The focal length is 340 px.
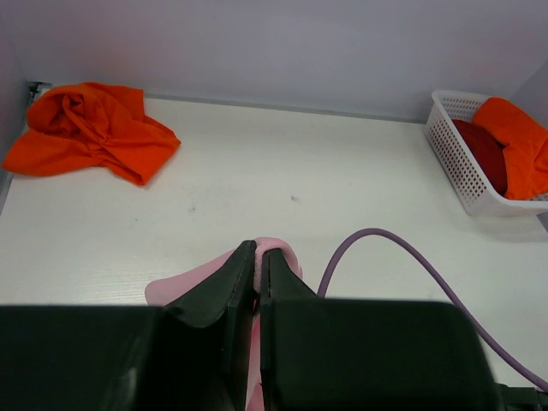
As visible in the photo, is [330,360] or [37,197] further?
[37,197]

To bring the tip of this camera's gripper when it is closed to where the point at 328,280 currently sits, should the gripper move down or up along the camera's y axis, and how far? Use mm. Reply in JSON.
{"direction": "down", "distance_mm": 101}

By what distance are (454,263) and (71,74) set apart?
857mm

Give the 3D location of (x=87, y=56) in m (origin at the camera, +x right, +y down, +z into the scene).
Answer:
(-0.358, -0.303, 0.647)

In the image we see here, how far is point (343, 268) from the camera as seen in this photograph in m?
0.588

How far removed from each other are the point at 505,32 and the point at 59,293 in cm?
100.7

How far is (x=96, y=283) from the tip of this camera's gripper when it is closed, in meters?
0.418

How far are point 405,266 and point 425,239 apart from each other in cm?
9.2

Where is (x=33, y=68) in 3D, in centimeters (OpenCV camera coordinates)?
(-46.7, -28.2, 65.2)

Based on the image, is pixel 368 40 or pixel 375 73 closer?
pixel 368 40

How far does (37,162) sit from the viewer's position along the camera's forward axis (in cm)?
53.3

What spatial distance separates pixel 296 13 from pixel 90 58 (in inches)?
16.31

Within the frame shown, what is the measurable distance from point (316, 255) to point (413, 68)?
529 millimetres

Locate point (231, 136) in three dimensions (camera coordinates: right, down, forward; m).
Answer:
(-0.082, -0.156, 0.703)

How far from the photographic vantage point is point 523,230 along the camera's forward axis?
75.3 cm

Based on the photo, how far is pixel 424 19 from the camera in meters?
0.686

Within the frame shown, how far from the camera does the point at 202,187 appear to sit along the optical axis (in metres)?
0.614

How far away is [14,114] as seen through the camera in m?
0.609

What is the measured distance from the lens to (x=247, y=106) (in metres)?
0.771

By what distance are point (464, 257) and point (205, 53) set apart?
0.668m

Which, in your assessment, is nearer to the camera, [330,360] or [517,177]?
[330,360]

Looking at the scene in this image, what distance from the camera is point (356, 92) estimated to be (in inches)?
32.33

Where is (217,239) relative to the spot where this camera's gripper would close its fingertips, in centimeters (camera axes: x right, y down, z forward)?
(-8.4, 3.1, 41.3)

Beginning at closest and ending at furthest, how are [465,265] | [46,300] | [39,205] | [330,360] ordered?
1. [330,360]
2. [46,300]
3. [39,205]
4. [465,265]

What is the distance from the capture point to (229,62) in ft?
2.306

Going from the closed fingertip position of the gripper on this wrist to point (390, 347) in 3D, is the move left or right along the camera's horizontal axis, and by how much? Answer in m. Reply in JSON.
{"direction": "right", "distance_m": 0.017}

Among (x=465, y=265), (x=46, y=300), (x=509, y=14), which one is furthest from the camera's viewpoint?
(x=509, y=14)
